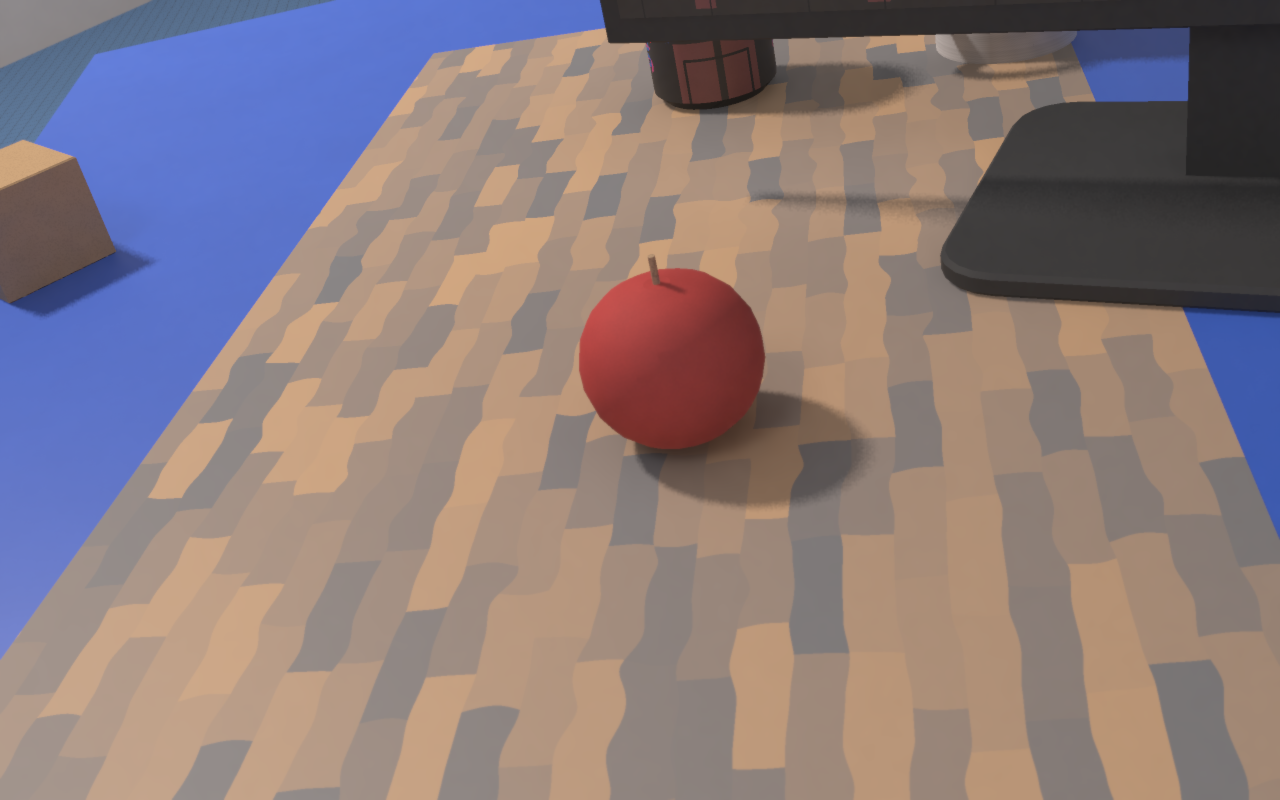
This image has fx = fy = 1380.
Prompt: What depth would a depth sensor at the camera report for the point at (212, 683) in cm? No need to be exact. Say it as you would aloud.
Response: forty-two centimetres

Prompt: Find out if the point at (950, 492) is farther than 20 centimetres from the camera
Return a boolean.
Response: true

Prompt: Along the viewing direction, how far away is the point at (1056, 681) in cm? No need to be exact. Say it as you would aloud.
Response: thirty-six centimetres

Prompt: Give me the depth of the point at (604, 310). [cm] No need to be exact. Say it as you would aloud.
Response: forty-six centimetres

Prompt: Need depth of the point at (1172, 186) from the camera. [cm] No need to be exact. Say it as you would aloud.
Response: fifty-six centimetres

